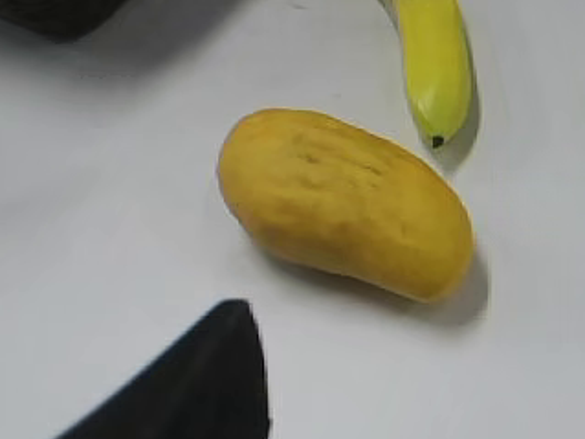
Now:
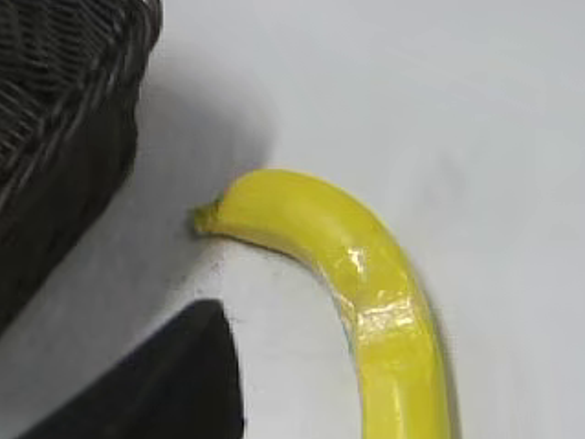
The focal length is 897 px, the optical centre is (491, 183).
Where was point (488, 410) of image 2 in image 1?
[496, 65]
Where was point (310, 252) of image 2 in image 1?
out of view
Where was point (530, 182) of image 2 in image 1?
out of view
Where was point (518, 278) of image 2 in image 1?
out of view
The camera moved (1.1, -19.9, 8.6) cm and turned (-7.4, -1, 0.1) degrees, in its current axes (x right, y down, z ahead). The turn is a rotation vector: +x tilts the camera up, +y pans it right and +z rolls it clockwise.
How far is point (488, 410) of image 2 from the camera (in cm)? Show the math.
Same point in image 1: (496, 65)
Lens distortion: small
Without the rotation = (496, 65) rotated by (7.4, 1, -0.1) degrees = (512, -56)
Disparity in y = -56 − 410 = -466 px
Pixels from centre = -56 − 183 = -239 px
Depth = (focal length × move down − pixels from centre × move ahead) ÷ disparity = (897 × (-19.9) − (-239) × 8.6) ÷ (-466) = (-17850.3 − (-2055.4)) ÷ (-466) = -15794.9 ÷ (-466) = 33.9 cm
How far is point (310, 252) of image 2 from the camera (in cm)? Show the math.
Same point in image 1: out of view, so can't triangulate
Estimated depth ≈ 34.5 cm
